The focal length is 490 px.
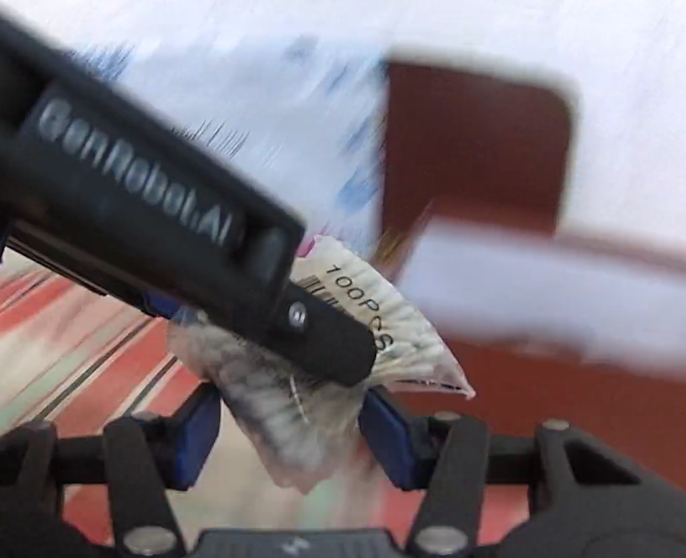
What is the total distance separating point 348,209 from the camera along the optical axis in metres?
0.522

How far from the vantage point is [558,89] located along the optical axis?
45.1 centimetres

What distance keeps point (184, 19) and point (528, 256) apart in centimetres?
45.8

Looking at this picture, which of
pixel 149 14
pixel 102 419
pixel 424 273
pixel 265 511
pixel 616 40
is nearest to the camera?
pixel 265 511

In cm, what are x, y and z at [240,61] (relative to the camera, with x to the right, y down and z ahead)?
(-10.7, -23.7, 49.1)

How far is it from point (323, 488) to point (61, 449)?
184 mm

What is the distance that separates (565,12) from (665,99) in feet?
0.482

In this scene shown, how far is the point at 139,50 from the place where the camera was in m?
0.506

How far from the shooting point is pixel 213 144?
1.718 ft

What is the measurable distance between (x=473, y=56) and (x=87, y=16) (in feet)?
1.591

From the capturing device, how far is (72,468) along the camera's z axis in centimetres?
7.8

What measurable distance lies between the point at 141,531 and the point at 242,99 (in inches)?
20.07

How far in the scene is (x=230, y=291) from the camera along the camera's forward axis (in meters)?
0.087

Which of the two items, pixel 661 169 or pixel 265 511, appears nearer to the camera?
pixel 265 511

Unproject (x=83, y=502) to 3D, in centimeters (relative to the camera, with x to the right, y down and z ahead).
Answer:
(-12.5, 11.1, 20.0)

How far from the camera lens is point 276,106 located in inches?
19.67

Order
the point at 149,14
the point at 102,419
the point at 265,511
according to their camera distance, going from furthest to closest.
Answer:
the point at 149,14, the point at 102,419, the point at 265,511

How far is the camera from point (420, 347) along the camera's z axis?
0.433ft

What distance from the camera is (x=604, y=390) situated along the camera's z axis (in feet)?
0.657

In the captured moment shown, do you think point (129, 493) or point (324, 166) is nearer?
point (129, 493)

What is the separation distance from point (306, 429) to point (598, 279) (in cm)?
30.3

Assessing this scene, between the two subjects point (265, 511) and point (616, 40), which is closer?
point (265, 511)

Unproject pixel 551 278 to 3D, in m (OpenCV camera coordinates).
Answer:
(0.163, -0.001, 0.361)
